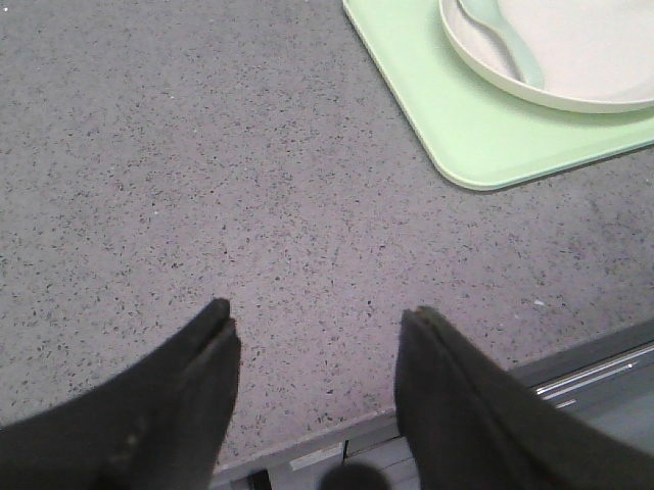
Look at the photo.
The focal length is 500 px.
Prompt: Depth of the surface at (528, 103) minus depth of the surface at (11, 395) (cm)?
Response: 11.9

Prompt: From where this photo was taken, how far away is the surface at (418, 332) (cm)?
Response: 10.8

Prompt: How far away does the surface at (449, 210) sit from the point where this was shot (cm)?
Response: 34.8

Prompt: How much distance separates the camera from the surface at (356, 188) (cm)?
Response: 36.0

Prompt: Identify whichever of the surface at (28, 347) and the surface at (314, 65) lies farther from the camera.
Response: surface at (314, 65)

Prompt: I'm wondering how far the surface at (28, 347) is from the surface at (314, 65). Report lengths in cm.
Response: 29.8

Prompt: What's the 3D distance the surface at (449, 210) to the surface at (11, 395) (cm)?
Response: 28.9

